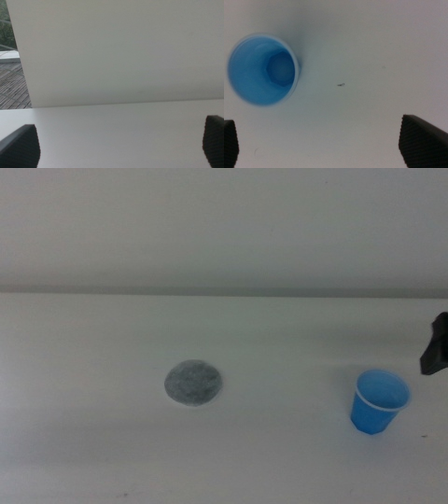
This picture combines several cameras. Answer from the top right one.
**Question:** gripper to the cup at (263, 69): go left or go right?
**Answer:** Left.

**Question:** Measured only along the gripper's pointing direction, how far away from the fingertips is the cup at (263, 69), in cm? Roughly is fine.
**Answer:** ~15cm.

